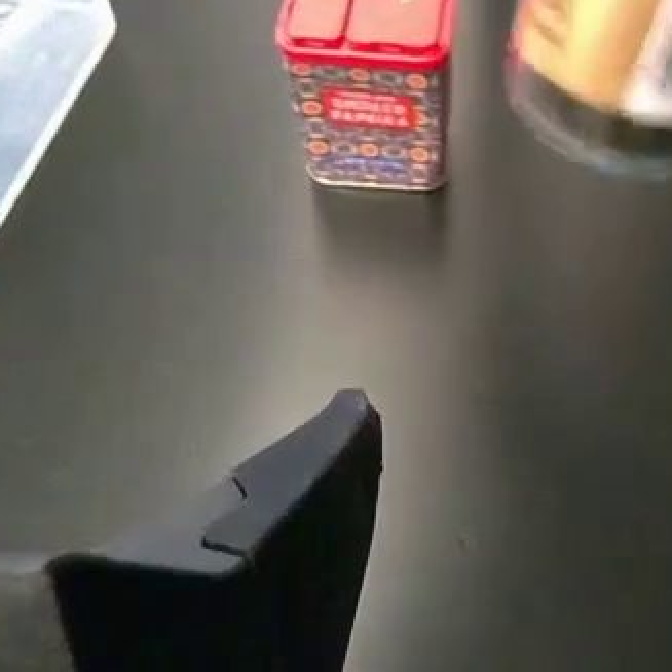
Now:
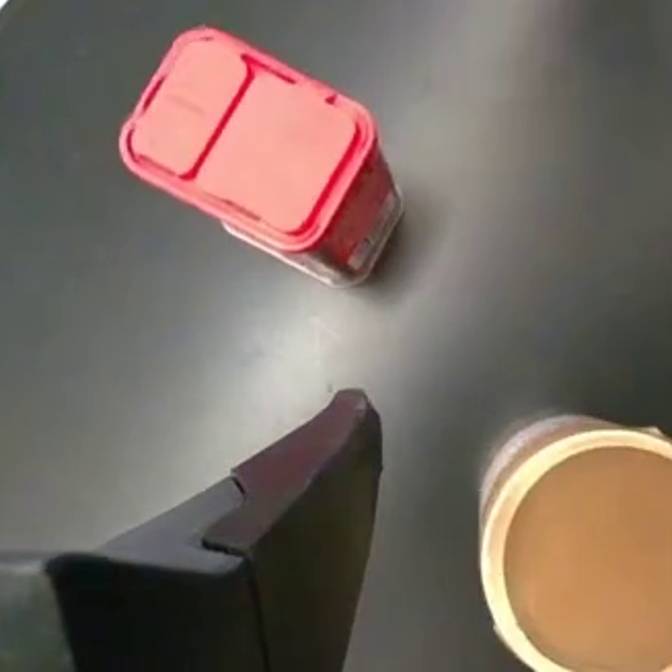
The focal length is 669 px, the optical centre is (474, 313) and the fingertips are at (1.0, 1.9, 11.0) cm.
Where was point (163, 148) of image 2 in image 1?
[313, 28]
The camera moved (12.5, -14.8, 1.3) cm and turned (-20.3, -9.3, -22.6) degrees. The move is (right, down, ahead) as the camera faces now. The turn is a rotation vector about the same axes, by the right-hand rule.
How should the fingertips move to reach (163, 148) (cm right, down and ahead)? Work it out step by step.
Same point in image 1: (313, 28)
Lens distortion: small
Without the rotation = (313, 28) rotated by (20.3, 9.3, 22.6) degrees = (601, -339)
Shift in y = -339 - 148 = -487 px
Pixels from centre = -339 - 313 = -652 px
Depth = (focal length * move down - pixels from centre * move ahead) / shift = (669 * (-14.8) - (-652) * 1.3) / (-487) = (-9901.2 - (-847.6)) / (-487) = -9053.6 / (-487) = 18.6 cm
Right of the camera = (x - centre x) * depth / focal length = (163 - 474) * 18.6 / 669 = -8.6 cm
Down from the camera = (y - centre y) * depth / focal length = (148 - 313) * 18.6 / 669 = -4.6 cm
Offset = (right, down, depth) - fingertips = (-8.6, -4.6, 18.6) - (1.0, 1.9, 11.0) = (-9.6, -6.5, 7.6) cm
If I closed now, would that point be between the fingertips? no
